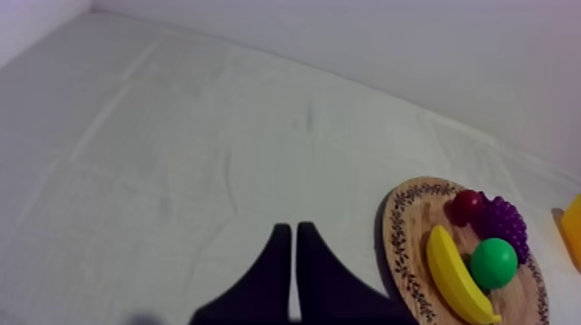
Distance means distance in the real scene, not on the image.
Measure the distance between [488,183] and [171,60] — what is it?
636 mm

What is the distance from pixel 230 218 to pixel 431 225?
265 mm

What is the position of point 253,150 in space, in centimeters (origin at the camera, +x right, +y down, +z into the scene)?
(-4.8, -1.9, 43.5)

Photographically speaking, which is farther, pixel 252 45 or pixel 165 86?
pixel 252 45

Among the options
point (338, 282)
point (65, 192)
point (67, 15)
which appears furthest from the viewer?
point (67, 15)

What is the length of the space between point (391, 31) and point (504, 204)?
0.402 meters

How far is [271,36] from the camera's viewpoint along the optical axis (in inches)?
25.62

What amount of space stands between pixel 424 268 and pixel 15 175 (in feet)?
1.618

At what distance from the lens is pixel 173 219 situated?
32.8cm

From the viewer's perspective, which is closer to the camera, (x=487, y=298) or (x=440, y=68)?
(x=487, y=298)

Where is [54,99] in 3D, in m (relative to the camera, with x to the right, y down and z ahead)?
(-0.347, -0.097, 0.396)

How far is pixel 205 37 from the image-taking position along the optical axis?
25.46 inches

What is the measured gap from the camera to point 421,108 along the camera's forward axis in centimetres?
70.2

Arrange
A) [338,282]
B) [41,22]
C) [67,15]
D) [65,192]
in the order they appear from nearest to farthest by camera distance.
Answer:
[338,282] < [65,192] < [41,22] < [67,15]

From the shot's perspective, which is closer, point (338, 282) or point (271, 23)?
point (338, 282)

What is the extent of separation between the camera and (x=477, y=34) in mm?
585

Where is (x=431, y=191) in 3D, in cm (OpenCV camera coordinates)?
(21.1, 3.9, 46.8)

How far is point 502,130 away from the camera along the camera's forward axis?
72.3cm

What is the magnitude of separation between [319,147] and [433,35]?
374 millimetres

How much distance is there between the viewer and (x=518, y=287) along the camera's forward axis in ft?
1.178

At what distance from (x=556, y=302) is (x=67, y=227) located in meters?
0.669

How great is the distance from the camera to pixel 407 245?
370 millimetres

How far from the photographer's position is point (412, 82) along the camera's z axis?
68.3cm
